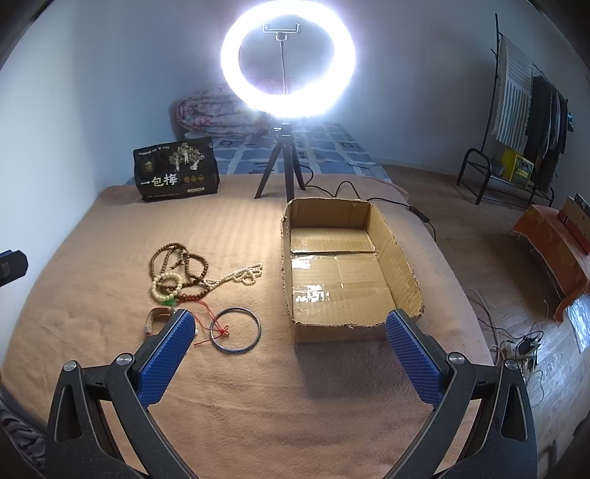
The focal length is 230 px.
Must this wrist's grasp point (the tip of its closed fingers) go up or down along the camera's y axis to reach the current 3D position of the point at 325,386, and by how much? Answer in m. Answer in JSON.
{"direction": "down", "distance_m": 0.129}

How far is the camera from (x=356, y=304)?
1.009 ft

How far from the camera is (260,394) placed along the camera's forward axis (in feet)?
0.71

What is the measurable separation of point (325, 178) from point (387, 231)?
336 mm

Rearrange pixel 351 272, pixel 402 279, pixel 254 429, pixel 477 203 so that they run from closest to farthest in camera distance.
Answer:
pixel 254 429 < pixel 402 279 < pixel 351 272 < pixel 477 203

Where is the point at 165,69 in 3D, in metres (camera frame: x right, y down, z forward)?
(-0.658, -0.919, 0.781)

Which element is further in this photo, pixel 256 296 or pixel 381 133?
pixel 381 133

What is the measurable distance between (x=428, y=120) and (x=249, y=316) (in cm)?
197.8

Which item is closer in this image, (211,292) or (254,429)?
(254,429)

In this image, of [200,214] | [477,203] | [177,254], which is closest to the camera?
[177,254]

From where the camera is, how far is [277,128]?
1.395 feet

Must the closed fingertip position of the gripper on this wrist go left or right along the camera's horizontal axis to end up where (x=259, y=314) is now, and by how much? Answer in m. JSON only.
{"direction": "left", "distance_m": 0.044}

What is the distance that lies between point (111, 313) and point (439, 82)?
88.07 inches

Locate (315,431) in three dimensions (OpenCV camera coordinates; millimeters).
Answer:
(27, 203, 184)

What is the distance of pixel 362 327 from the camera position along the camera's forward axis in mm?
219

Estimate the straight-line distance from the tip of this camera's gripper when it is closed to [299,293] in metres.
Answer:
0.20

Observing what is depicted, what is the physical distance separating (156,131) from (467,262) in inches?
64.48

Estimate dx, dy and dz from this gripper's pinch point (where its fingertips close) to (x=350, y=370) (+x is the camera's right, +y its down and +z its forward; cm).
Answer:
(7.2, 11.7, 11.0)

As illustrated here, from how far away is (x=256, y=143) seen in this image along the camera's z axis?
973 mm

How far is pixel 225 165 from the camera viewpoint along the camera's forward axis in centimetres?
74.2

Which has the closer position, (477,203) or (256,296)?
(256,296)

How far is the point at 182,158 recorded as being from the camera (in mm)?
503

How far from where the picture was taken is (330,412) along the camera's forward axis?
20.0cm

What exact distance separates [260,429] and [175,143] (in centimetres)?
59.9

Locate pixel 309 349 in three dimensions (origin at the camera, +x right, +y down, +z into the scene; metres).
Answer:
(0.024, 0.132, 0.265)

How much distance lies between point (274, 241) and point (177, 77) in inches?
49.33

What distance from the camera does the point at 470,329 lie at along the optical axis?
0.876 ft
